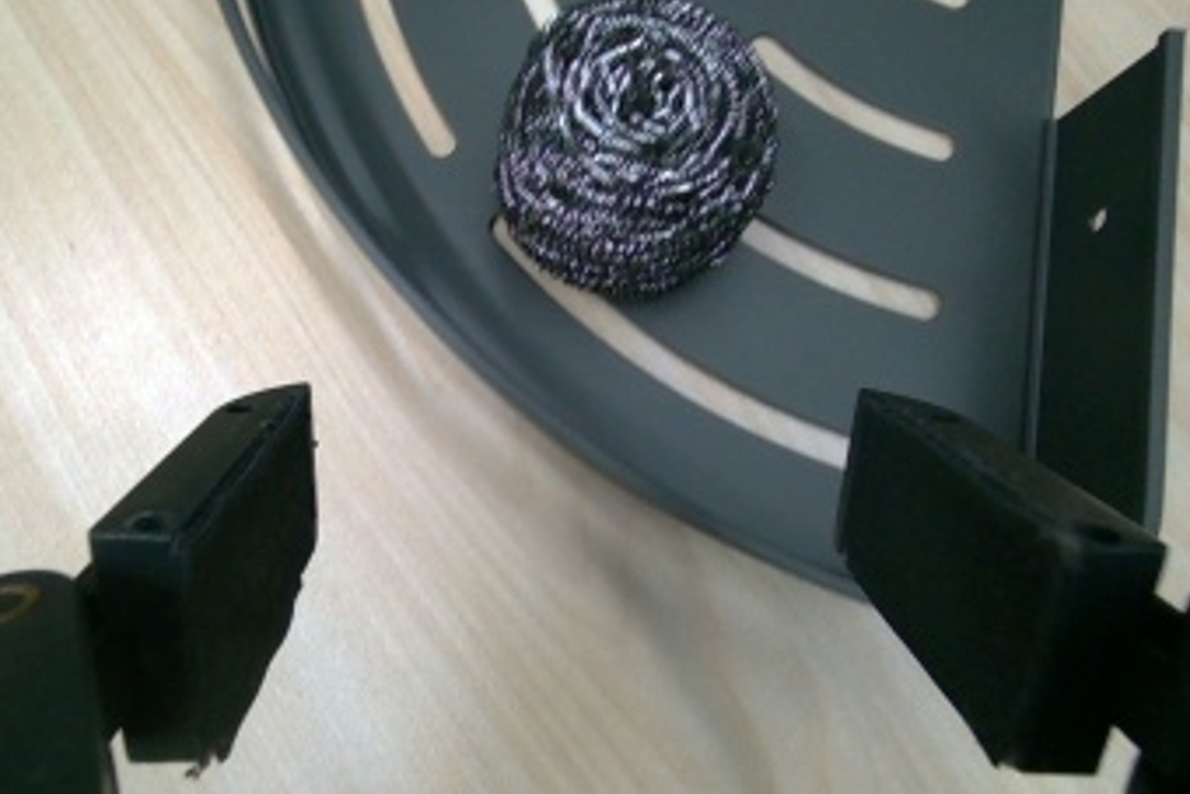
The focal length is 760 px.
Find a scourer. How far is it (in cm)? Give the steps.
Pixel: (638, 145)
Edges: (502, 119), (770, 173)
Apparent size = sqrt((770 - 502)**2 + (173 - 119)**2) = 273 px
Real size ~ 5.7 cm
Distance = focal length * real size / apparent size = 760 * 5.7 / 273 = 15.9 cm
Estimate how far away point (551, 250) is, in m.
0.17
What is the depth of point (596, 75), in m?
0.15
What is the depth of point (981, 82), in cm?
19.1
